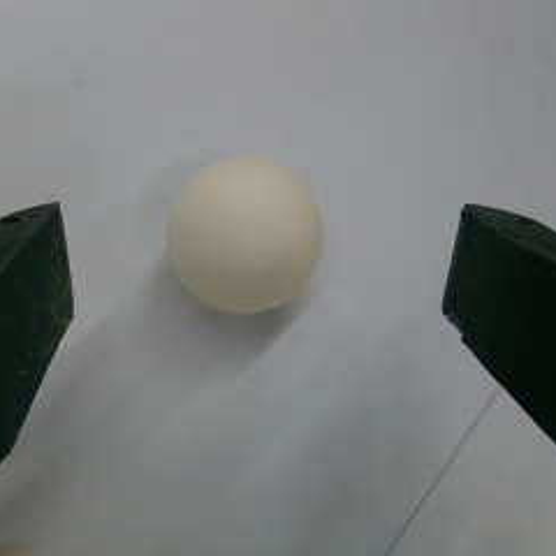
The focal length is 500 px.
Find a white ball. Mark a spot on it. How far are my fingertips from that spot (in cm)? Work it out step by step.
Where the fingertips would meet: pixel (248, 255), depth ≈ 10.8 cm
White ball: pixel (246, 223), depth ≈ 11.6 cm
Ahead = object depth − fingertip depth = 11.6 − 10.8 = 0.8 cm
Right of the fingertips ≈ 0.0 cm
Down from the fingertips ≈ -0.8 cm
Total distance = √(ahead² + right² + down²) = √(0.8² + 0.0² + (-0.8)²) = 1.1 cm
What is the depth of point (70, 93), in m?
0.161
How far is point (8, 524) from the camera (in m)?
0.111
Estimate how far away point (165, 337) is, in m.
0.136
